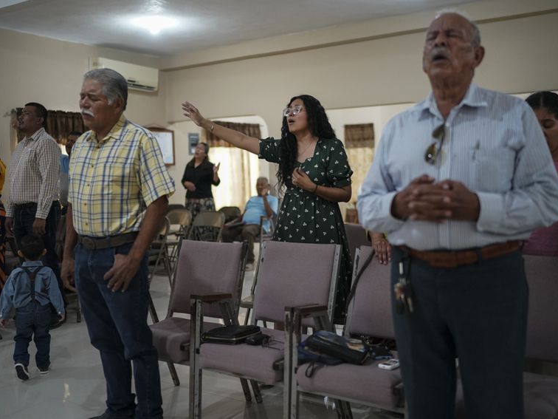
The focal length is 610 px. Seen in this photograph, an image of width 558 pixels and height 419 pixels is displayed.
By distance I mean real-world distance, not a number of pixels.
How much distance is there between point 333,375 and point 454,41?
49.1 inches

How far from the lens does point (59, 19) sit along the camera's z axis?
22.3ft

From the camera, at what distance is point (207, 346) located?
8.53ft

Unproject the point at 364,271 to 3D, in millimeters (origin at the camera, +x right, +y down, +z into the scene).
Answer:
(382, 276, 2701)

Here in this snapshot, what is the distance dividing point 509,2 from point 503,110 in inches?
215

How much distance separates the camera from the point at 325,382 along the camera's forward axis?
7.26 feet

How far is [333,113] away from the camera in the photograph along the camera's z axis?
11.5 m

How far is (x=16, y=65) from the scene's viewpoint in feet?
23.7

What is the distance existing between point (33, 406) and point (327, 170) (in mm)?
1943

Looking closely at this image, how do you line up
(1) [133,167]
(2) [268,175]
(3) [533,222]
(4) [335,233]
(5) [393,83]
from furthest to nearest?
(2) [268,175], (5) [393,83], (4) [335,233], (1) [133,167], (3) [533,222]

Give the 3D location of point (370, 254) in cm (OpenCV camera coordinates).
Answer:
(41, 20, 270)

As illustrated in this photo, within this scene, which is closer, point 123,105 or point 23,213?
point 123,105

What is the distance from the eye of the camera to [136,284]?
252 centimetres

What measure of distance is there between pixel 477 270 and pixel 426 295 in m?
0.14

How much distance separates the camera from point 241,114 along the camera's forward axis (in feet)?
27.8

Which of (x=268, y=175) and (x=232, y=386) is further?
(x=268, y=175)

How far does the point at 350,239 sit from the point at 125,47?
5815 mm

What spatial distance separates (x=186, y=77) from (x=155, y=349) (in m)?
7.03

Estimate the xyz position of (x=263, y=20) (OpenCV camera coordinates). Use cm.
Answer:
(-19, -220, 708)

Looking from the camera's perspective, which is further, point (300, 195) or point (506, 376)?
point (300, 195)

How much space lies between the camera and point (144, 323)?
2568 mm

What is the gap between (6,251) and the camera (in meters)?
5.92

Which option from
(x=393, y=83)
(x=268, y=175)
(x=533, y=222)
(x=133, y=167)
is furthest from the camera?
(x=268, y=175)
